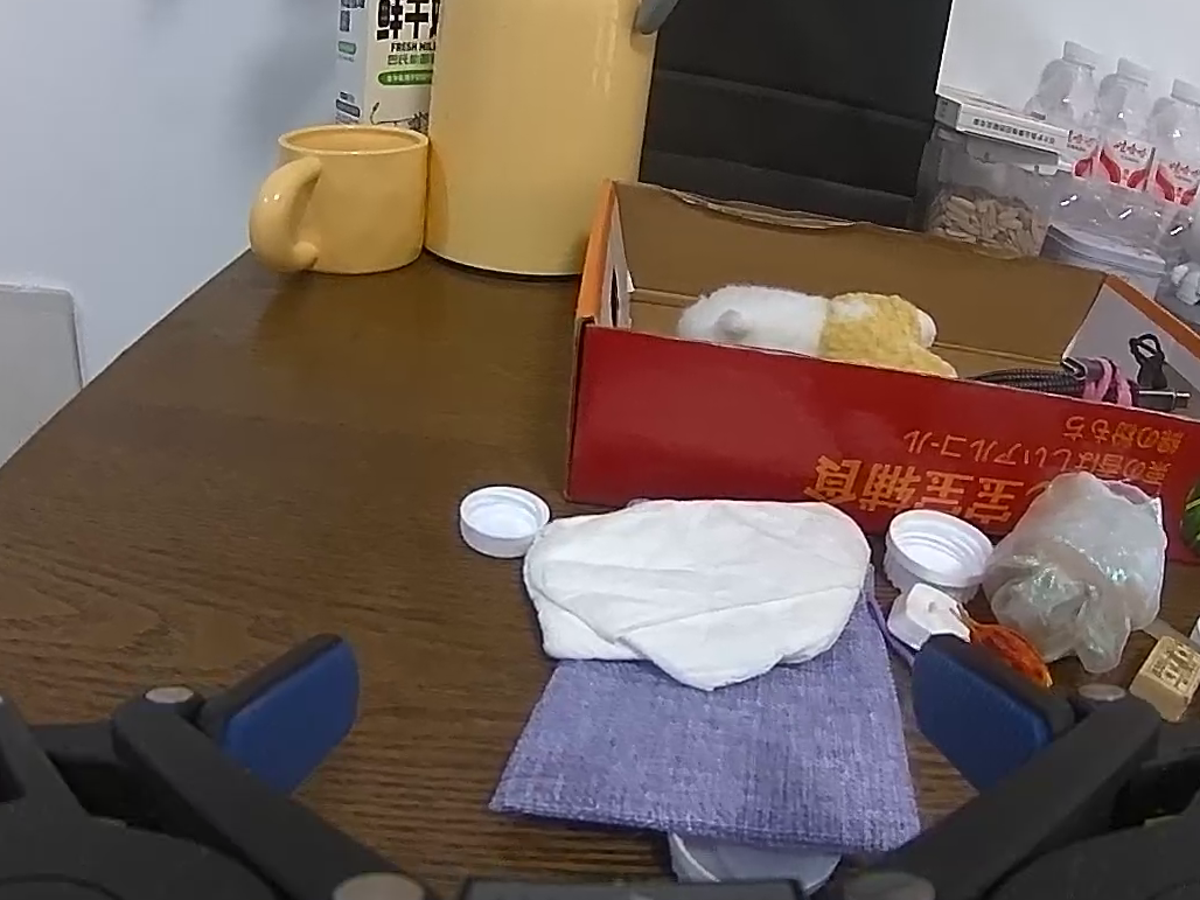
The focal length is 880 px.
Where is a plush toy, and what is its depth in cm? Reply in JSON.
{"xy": [818, 326], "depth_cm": 38.1}
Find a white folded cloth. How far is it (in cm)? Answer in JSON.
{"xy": [702, 594], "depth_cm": 25.3}
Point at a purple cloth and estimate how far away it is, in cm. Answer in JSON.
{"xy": [725, 734], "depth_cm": 21.1}
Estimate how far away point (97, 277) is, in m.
0.789
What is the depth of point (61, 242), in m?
0.770
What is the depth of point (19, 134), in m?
0.714
